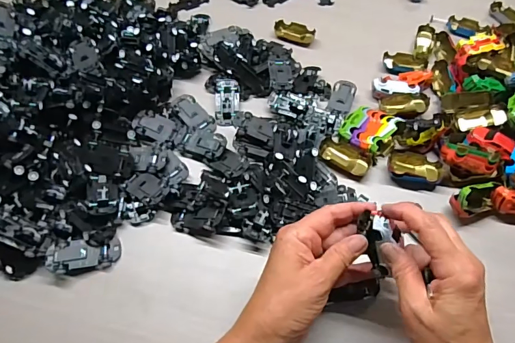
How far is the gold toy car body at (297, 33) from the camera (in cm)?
62.1
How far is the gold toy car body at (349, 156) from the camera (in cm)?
48.4
